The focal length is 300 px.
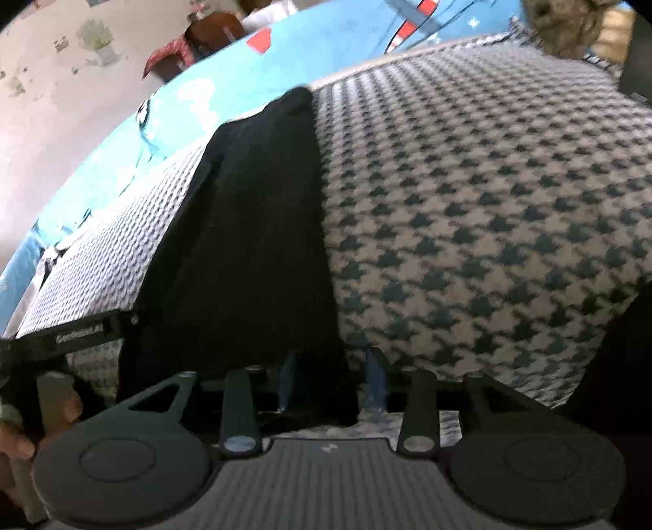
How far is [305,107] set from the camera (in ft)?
1.187

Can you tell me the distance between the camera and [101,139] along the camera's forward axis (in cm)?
123.9

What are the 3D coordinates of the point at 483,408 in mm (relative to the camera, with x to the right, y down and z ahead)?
(40, 32, 66)

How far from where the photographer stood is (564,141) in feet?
0.551

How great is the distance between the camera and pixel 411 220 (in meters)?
0.188

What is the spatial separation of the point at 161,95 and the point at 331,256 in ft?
2.112

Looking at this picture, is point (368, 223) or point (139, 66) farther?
point (139, 66)

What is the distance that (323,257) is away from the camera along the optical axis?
20.0cm

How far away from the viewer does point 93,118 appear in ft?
3.798

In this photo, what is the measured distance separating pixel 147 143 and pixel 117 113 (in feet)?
4.260

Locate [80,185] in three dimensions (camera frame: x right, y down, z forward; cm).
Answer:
(-74.5, -29.4, 64.8)

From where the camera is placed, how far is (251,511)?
39 mm

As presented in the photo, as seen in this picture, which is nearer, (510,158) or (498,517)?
(498,517)

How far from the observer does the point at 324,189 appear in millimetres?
246

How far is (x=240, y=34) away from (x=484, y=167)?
5.359ft

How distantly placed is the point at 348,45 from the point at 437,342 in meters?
0.563

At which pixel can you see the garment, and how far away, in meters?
[253,228], 0.238 meters

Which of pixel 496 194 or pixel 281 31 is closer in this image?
pixel 496 194
